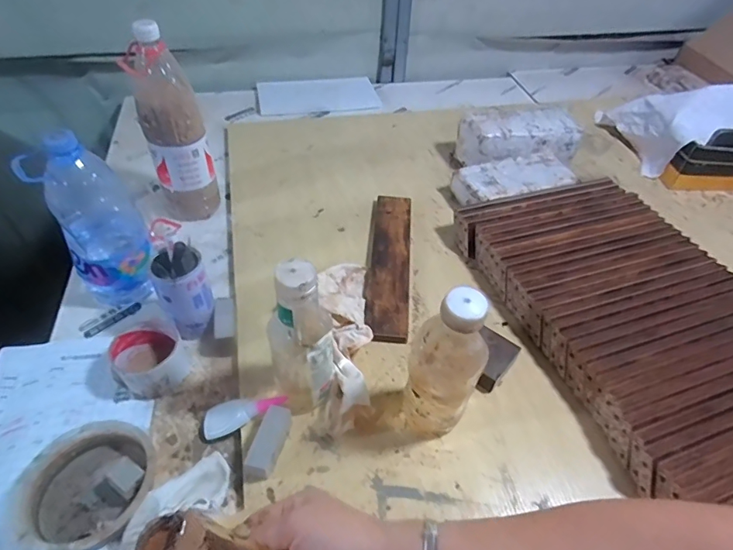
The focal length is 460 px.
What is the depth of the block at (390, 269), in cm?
72.4
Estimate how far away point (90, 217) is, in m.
0.57
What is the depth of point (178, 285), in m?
0.57
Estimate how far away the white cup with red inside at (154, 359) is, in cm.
58.1
